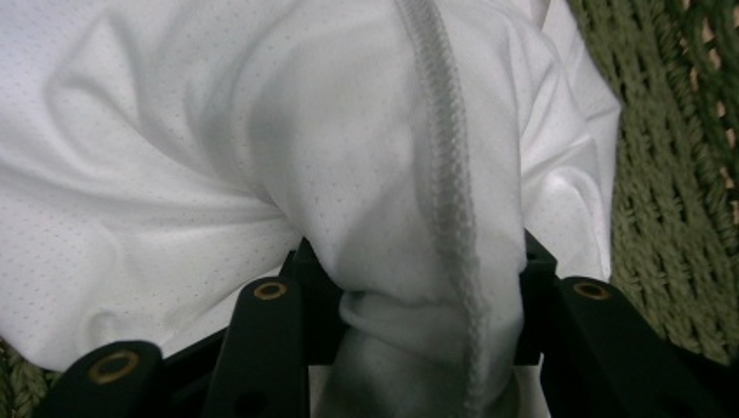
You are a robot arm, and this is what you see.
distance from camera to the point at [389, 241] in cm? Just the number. 7.4
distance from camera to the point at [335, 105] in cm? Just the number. 8.2
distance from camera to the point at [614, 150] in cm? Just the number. 13.4
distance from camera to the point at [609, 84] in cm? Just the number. 13.5
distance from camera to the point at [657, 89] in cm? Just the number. 13.5
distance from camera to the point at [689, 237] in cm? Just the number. 13.3
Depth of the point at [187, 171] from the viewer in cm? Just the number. 10.3
